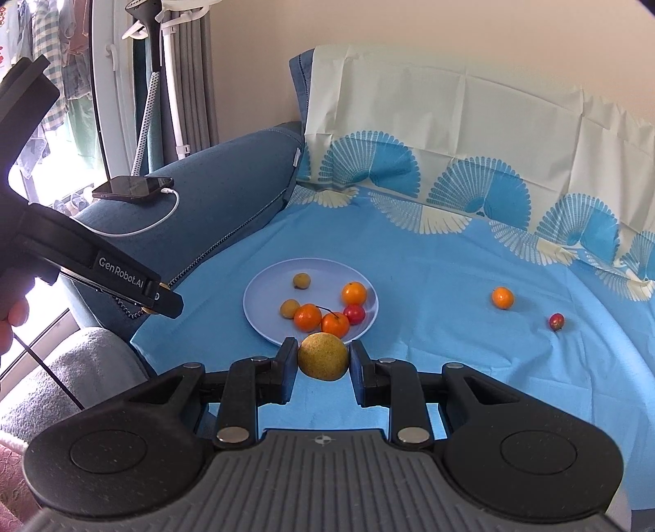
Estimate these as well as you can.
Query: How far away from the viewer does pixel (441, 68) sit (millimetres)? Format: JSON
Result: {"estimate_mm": 565}
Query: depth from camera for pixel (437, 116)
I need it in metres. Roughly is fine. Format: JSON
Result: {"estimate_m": 0.62}
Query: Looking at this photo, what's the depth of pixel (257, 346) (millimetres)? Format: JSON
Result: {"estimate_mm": 390}
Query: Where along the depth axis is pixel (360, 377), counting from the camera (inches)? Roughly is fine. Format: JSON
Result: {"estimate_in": 4}
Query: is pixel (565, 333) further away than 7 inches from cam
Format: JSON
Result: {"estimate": true}
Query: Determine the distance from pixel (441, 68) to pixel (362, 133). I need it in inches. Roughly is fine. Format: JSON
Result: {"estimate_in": 10}
